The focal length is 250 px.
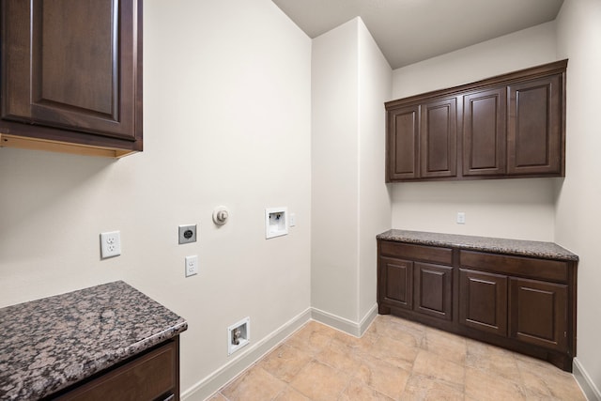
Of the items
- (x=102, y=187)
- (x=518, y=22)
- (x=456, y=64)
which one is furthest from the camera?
(x=456, y=64)

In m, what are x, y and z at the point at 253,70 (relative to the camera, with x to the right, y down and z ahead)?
(-0.37, -1.01, 1.92)

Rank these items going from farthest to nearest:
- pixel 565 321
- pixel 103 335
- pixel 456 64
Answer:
pixel 456 64
pixel 565 321
pixel 103 335

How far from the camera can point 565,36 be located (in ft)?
6.72

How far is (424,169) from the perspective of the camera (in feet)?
8.82

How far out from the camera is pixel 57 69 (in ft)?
2.62

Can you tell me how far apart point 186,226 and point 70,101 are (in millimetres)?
851

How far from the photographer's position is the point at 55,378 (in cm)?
59

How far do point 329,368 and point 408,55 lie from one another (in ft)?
10.9

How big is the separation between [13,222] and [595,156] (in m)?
3.13

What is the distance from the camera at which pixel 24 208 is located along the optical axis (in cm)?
100

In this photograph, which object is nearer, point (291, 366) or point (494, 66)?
point (291, 366)

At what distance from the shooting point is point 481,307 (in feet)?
7.25

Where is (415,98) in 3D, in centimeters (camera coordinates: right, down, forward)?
(127, -113, 271)

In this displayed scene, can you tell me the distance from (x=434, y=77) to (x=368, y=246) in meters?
2.16

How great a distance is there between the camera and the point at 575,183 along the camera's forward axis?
1882 millimetres

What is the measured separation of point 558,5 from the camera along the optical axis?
2092mm

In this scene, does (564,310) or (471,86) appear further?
(471,86)

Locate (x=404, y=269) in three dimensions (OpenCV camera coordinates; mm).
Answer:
(1088, 719, 2578)

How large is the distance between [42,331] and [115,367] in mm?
303

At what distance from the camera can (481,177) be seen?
2.41 meters

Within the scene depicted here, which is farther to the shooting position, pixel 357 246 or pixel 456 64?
pixel 456 64

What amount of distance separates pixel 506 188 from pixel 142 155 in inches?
126
